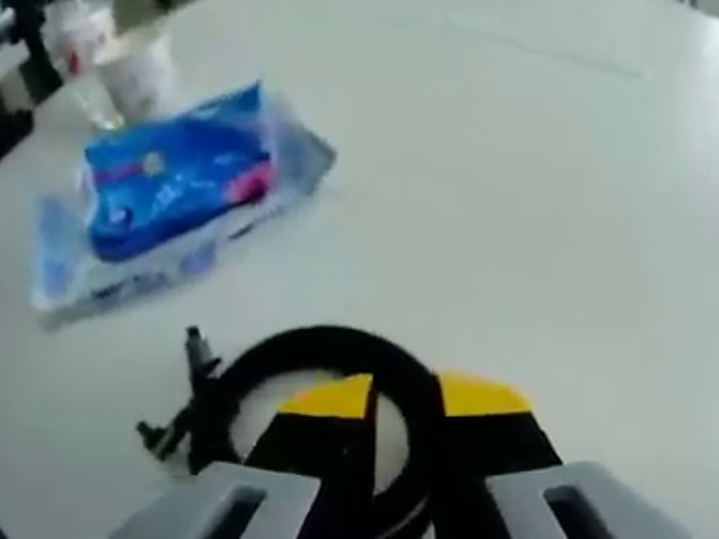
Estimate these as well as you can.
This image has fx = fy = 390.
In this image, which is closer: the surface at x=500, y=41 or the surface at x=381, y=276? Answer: surface at x=381, y=276
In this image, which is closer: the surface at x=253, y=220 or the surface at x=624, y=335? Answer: surface at x=624, y=335
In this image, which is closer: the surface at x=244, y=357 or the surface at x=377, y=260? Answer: surface at x=244, y=357
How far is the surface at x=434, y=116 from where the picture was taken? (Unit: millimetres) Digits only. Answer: 262
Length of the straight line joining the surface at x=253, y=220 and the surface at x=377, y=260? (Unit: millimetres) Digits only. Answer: 71
